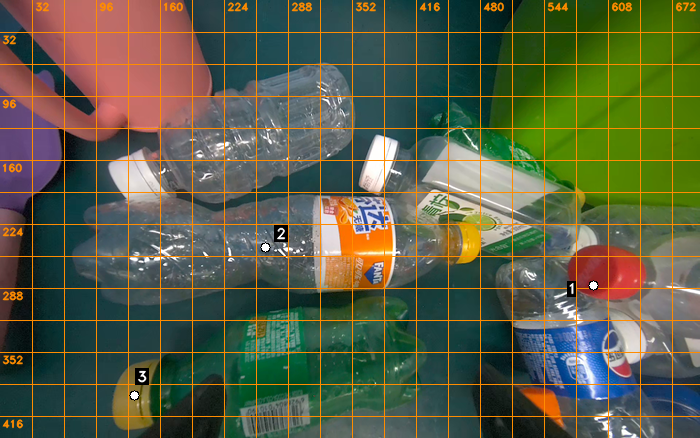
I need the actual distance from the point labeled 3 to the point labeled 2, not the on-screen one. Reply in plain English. roughly 3.5 in
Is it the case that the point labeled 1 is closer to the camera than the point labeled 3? No
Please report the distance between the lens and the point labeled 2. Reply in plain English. 5.6 in.
